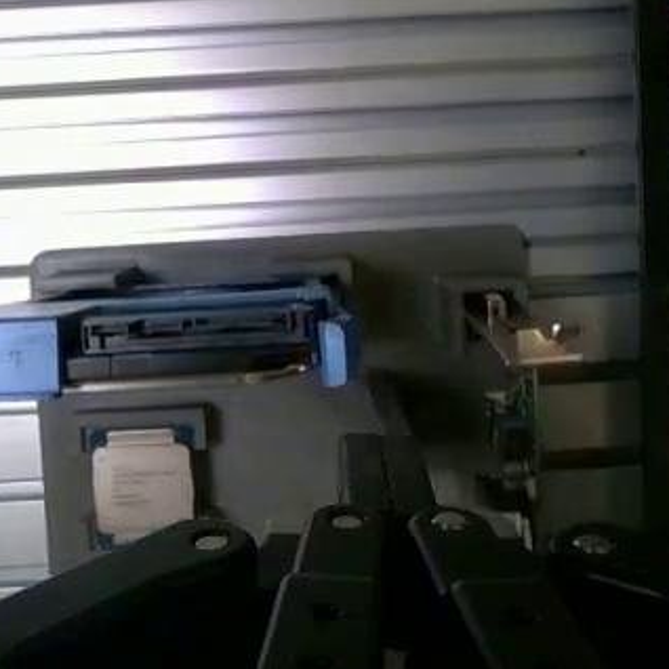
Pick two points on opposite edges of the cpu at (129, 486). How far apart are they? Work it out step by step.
Actual size: about 4.3 cm
Opposite edges: (94, 489), (195, 481)
Apparent size = sqrt((195 - 94)^2 + (489 - 481)^2) = 101 px
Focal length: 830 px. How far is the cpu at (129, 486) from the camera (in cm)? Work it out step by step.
Depth = focal length * actual size / apparent size = 830 * 4.3 / 101 = 35.3 cm
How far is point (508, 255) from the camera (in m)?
0.363
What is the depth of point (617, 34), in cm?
36.4
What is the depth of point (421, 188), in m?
0.368
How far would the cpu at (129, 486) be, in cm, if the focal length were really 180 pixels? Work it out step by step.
Depth = focal length * actual size / apparent size = 180 * 4.3 / 101 = 7.7 cm
